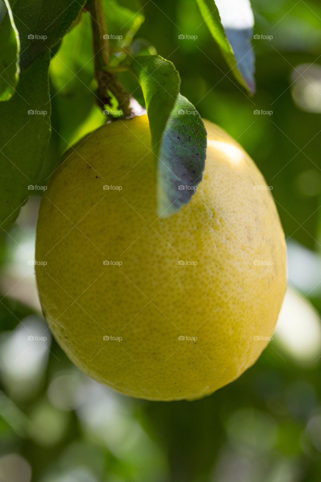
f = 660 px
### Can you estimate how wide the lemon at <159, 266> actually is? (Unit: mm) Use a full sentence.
The lemon at <159, 266> is approximately 73 millimeters in width.

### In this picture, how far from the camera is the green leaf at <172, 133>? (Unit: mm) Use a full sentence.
The green leaf at <172, 133> appears at a camera distance of 167 millimeters.

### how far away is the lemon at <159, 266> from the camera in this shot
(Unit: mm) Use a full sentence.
The camera's distance to the lemon at <159, 266> comes out to 183 millimeters.

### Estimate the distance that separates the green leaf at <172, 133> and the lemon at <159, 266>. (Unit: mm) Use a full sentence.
distance from the green leaf at <172, 133> to the lemon at <159, 266> is roughly 38 millimeters

